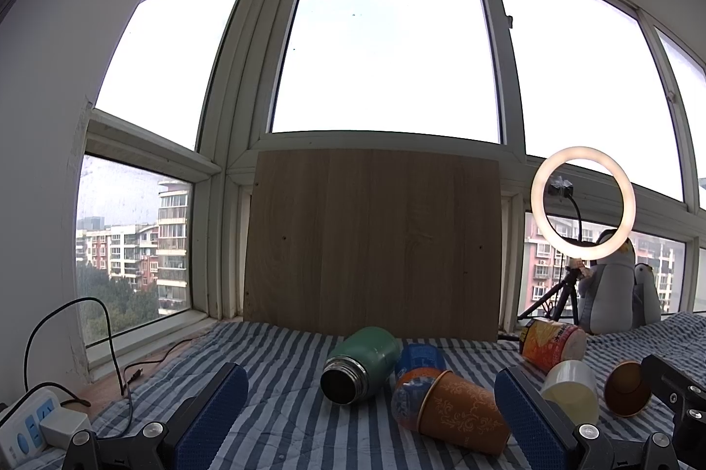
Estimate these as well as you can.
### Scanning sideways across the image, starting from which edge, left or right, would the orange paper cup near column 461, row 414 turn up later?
Left.

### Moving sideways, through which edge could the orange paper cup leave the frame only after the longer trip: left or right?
Left.

